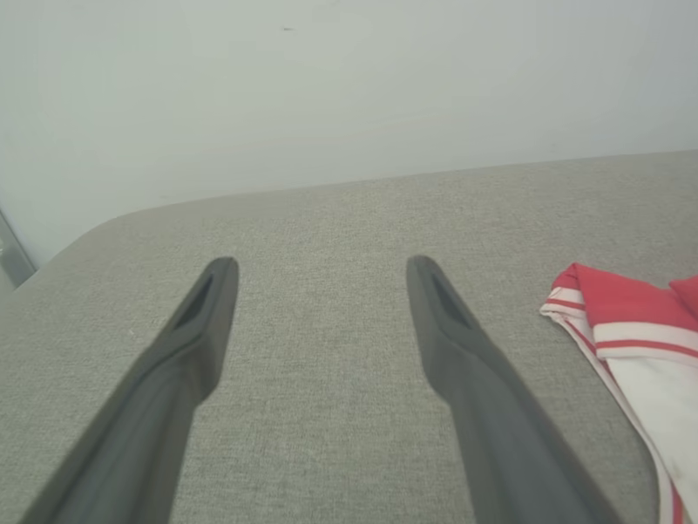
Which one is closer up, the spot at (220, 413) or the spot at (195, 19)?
spot at (220, 413)

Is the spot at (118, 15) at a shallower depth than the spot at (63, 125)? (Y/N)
Y

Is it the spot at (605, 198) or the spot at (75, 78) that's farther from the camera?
spot at (75, 78)

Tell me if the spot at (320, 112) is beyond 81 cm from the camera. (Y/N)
N

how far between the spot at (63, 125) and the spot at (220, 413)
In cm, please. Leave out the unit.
67.4

